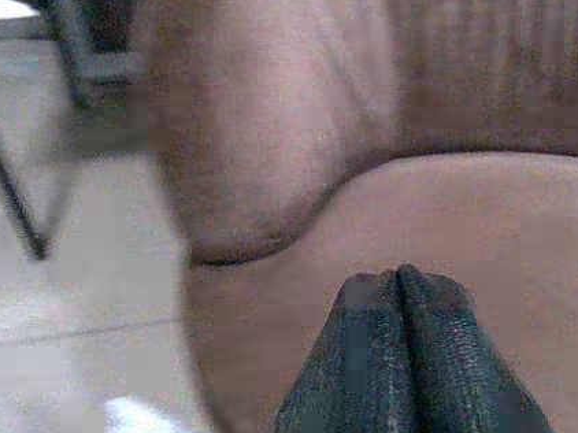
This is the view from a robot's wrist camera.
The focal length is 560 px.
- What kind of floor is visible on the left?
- It's a pale, shiny floor that looks tiled.
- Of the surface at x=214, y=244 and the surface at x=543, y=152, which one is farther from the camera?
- the surface at x=543, y=152
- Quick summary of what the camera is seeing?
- A blurry close view of a brown padded sofa or armchair, with dark ribbed gripper fingers in front of it and a pale floor to the left.
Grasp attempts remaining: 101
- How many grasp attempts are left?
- There are 101 grasp attempts left.
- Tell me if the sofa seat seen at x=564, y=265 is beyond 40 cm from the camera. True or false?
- true
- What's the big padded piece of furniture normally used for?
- It's for sitting on.
